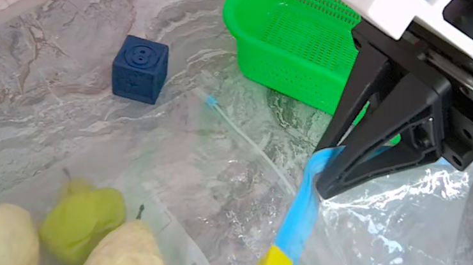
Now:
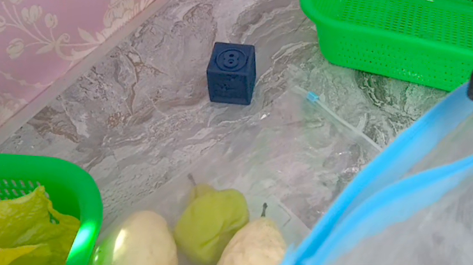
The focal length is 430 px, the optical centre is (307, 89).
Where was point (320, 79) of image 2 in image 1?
[231, 90]
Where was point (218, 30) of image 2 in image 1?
[136, 20]
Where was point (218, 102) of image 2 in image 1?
[121, 97]
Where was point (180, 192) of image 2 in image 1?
[56, 184]
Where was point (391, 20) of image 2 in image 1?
[312, 45]
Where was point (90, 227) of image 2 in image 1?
out of view
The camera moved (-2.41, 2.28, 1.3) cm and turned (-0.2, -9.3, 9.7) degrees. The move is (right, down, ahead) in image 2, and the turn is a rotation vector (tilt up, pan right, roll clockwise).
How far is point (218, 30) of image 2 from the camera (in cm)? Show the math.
Match in image 1: (136, 20)
Lens distortion: small, but non-square pixels can throw off triangulation
Depth ≈ 66.6 cm
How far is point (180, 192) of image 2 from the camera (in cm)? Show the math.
Match in image 1: (56, 184)
Lens distortion: small, but non-square pixels can throw off triangulation
Depth ≈ 47.9 cm
